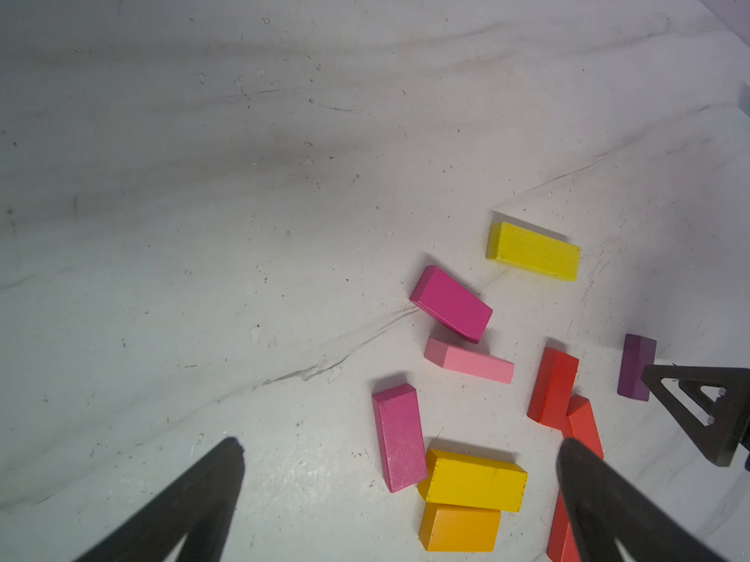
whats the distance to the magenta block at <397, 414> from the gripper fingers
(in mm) 123
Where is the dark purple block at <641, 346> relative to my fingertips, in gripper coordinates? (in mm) 238 to the right / 112 down / 190 forward
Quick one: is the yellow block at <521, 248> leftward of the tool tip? Nope
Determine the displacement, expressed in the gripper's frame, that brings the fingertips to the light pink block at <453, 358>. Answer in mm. 34 to the right / 54 down / 105 forward
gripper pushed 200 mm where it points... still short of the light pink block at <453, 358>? Nope
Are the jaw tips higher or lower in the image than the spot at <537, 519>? Higher
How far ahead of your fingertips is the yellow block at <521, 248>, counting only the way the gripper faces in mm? 175
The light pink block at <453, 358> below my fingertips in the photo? Nope
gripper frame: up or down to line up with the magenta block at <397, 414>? down
